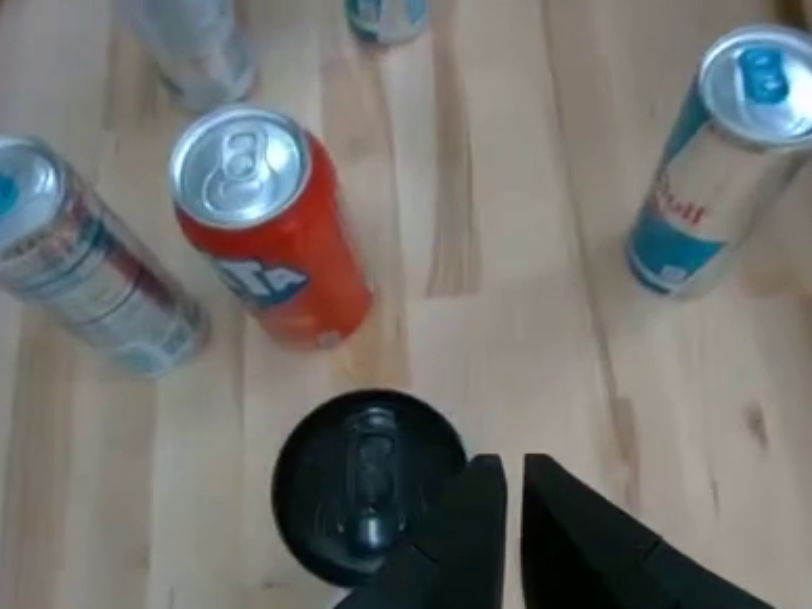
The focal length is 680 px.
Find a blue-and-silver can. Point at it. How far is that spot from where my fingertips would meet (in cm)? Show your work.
Where the fingertips would meet: pixel (523, 487), depth ≈ 10.9 cm
Blue-and-silver can: pixel (762, 112), depth ≈ 24.1 cm
Ahead = object depth − fingertip depth = 24.1 − 10.9 = 13.2 cm
Right of the fingertips ≈ 9.8 cm
Down from the fingertips ≈ -11.0 cm
Distance = √(ahead² + right² + down²) = √(13.2² + 9.8² + (-11.0)²) = 19.8 cm
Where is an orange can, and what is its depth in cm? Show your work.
Pixel: (254, 171)
Edges: (203, 249), (339, 208)
Size in pixels = √((339 − 203)² + (249 − 208)²) = 142 px
Actual size ≈ 5.4 cm
Distance from the camera = focal length × actual size / size in pixels = 680 × 5.4 / 142 = 25.9 cm
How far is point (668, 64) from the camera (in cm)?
40.7
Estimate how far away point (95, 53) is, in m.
0.424
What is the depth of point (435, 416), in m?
0.189
